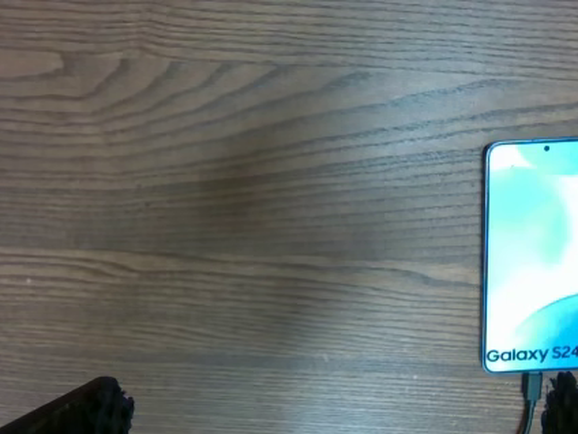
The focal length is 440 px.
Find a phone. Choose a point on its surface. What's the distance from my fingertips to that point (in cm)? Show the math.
Where the fingertips would meet: at (337, 403), depth ~ 9.5 cm
Phone: at (545, 172), depth ~ 27.7 cm
Forward = object depth - fingertip depth = 27.7 - 9.5 = 18.2 cm
Right of the fingertips ~ 12.9 cm
Down from the fingertips ~ -8.0 cm
Total distance = sqrt(forward**2 + right**2 + down**2) = sqrt(18.2**2 + 12.9**2 + (-8.0)**2) = 23.7 cm
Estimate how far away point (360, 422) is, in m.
0.323
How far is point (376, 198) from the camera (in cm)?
28.8
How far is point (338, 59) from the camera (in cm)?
27.0
